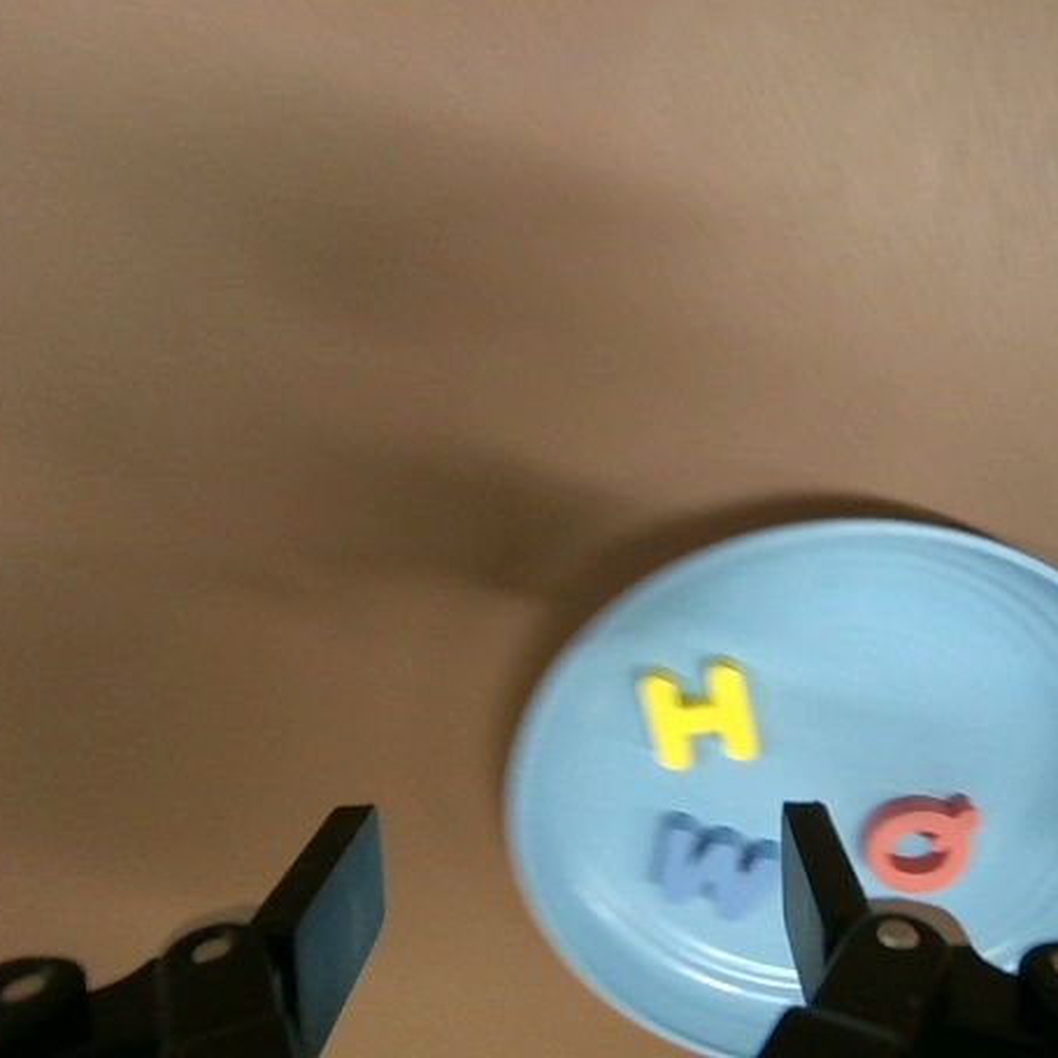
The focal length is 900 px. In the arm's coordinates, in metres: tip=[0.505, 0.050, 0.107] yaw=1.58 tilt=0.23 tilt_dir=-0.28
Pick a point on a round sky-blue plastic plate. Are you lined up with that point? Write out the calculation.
Round sky-blue plastic plate: pixel (1008, 661)
Where the gripper would land: (618, 619)
Offset right in the picture ≈ 0.113 m
Offset up in the picture ≈ -0.019 m
Picture right, in the arm's axes = (cos(yaw), sin(yaw)) = (cos(1.58), sin(1.58)) = (-0.009, 1.000)
Picture up, in the arm's axes = (-sin(yaw), cos(yaw)) = (-1.000, -0.009)
Move = offset right × picture right + offset up × picture up = 0.113 × (-0.009, 1.000) + (-0.019) × (-1.000, -0.009) = (0.018, 0.113) m
Target = tip + move = (0.505, 0.050) + (0.018, 0.113) = (0.523, 0.163) m
Distance to move = √(0.018² + 0.113²) = 0.114 m
Lined up (within 0.02 m)? 0.114 ≥ 0.02, so no
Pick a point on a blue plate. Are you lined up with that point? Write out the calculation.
Blue plate: pixel (1056, 661)
Where the gripper would land: (618, 619)
Offset right in the picture ≈ 0.126 m
Offset up in the picture ≈ -0.018 m
Picture right, in the arm's axes = (cos(yaw), sin(yaw)) = (cos(1.58), sin(1.58)) = (-0.009, 1.000)
Picture up, in the arm's axes = (-sin(yaw), cos(yaw)) = (-1.000, -0.009)
Move = offset right × picture right + offset up × picture up = 0.126 × (-0.009, 1.000) + (-0.018) × (-1.000, -0.009) = (0.017, 0.126) m
Target = tip + move = (0.505, 0.050) + (0.017, 0.126) = (0.522, 0.176) m
Distance to move = √(0.017² + 0.126²) = 0.127 m
Lined up (within 0.02 m)? 0.127 ≥ 0.02, so no
